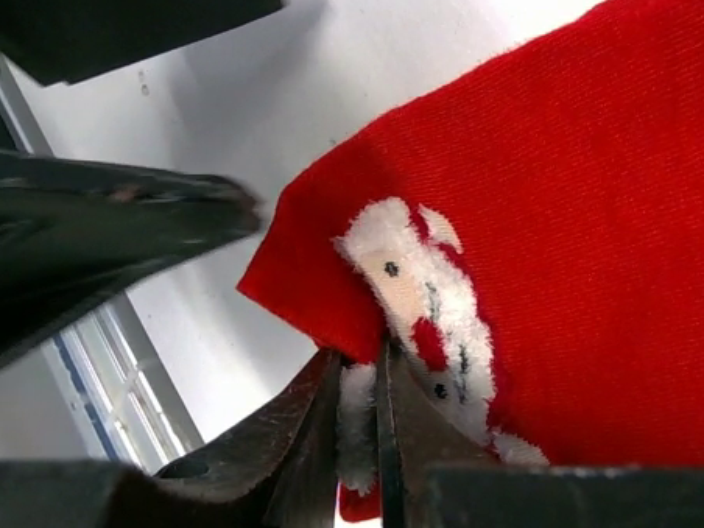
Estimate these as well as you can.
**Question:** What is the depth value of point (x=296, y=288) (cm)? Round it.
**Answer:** Maybe 14 centimetres.

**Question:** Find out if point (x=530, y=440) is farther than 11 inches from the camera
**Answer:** no

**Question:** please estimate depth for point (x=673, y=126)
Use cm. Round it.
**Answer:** Maybe 10 centimetres.

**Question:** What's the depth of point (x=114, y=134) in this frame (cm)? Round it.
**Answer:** 24 centimetres, roughly.

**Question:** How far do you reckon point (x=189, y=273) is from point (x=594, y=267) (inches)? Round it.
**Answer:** Approximately 6 inches.

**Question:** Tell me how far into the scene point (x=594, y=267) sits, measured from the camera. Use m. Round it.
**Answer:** Estimated at 0.11 metres.

